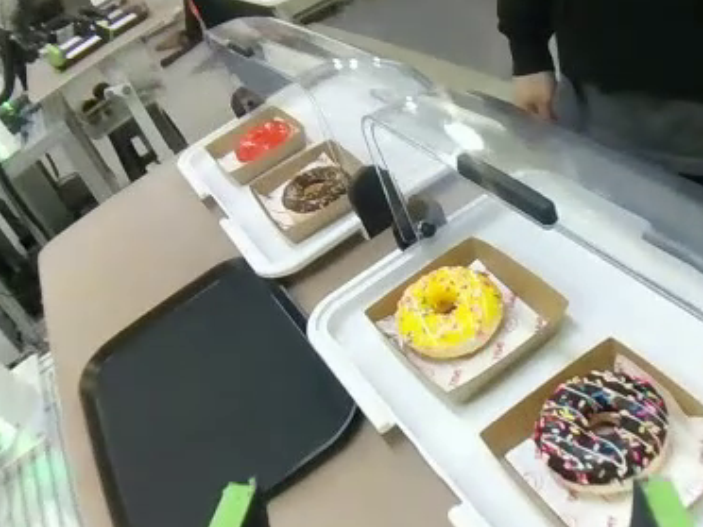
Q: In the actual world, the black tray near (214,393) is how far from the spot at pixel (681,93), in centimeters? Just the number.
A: 57.4
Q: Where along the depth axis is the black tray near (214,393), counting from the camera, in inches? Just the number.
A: 26.4
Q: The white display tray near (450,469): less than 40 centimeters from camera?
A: No.
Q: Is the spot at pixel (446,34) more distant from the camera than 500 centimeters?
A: No.
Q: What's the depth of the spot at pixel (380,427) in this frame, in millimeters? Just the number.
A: 521
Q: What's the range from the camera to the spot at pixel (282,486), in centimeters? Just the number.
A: 54.4
